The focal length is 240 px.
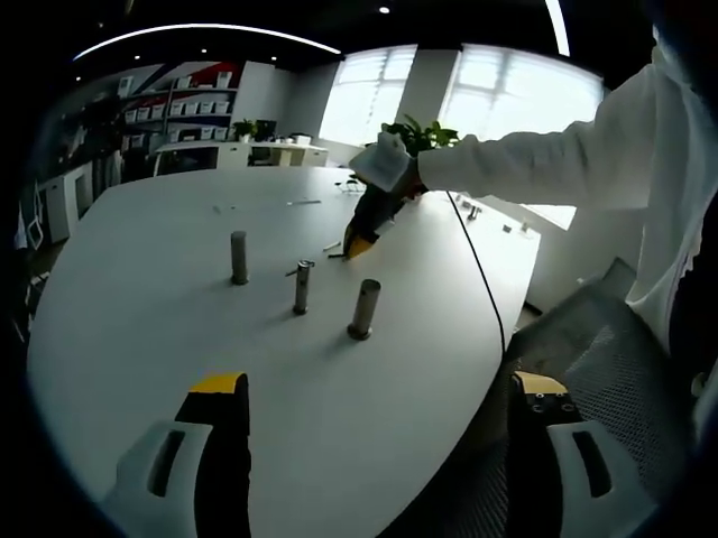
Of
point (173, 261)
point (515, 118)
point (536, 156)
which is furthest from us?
point (515, 118)

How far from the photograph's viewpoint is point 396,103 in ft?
8.837

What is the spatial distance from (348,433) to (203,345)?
0.513 feet

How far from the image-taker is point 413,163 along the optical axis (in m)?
0.307

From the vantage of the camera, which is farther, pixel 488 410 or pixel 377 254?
pixel 377 254

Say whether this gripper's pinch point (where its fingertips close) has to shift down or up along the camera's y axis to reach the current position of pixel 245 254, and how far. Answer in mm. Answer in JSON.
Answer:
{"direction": "up", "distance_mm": 82}

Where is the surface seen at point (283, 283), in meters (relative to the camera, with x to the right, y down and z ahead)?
(-0.118, 0.011, 0.296)

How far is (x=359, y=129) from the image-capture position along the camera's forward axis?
3.227m

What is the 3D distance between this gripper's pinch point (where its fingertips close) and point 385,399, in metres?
0.094

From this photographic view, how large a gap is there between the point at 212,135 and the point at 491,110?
4994 mm

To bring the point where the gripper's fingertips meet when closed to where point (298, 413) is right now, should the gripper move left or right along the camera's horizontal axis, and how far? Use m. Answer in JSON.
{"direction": "left", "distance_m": 0.063}

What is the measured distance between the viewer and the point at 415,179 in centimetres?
32.0

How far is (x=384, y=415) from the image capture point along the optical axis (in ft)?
0.584

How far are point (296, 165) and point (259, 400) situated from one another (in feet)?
11.656

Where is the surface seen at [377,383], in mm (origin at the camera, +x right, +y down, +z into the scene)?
(4, 103, 206)

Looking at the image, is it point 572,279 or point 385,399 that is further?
point 572,279

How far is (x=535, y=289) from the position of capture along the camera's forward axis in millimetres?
2041

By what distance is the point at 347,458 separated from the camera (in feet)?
0.450

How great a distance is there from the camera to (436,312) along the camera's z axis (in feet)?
1.078

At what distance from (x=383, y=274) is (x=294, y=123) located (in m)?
5.317

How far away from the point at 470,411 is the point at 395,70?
390.1 cm

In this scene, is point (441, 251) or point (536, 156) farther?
point (441, 251)

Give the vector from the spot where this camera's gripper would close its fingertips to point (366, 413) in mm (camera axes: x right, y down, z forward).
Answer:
(-10, 59, 61)

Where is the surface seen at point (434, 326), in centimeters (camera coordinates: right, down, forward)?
(8.0, 6.9, 30.0)

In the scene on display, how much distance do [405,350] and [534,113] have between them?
2.741 meters

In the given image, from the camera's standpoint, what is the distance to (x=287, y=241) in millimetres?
396

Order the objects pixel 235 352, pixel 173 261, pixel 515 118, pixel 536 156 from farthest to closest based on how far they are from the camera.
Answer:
pixel 515 118 → pixel 173 261 → pixel 536 156 → pixel 235 352
